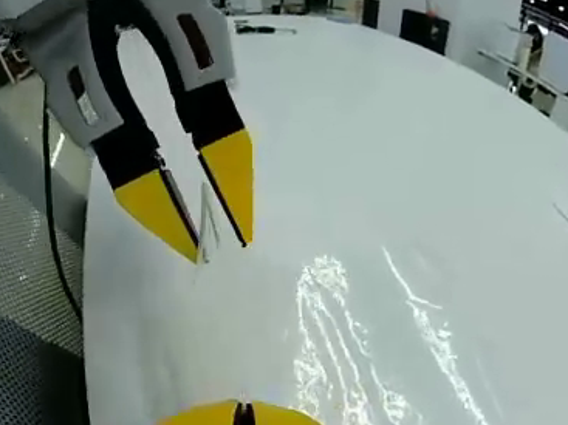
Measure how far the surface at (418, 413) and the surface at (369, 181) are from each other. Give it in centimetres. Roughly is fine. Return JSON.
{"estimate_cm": 24}

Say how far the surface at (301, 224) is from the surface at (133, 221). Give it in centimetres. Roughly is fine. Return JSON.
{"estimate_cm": 15}

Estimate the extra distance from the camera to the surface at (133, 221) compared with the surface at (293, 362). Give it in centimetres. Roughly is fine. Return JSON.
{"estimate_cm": 8}

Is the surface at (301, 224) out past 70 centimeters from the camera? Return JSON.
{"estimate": false}

